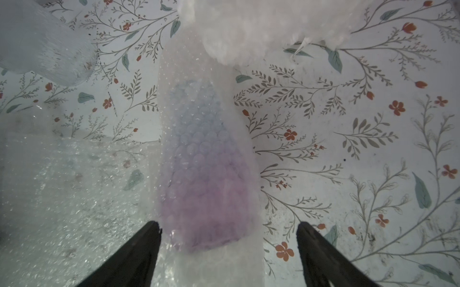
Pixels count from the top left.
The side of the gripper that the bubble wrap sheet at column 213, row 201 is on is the left.
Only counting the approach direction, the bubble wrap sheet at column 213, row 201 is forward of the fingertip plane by 0.8 in.
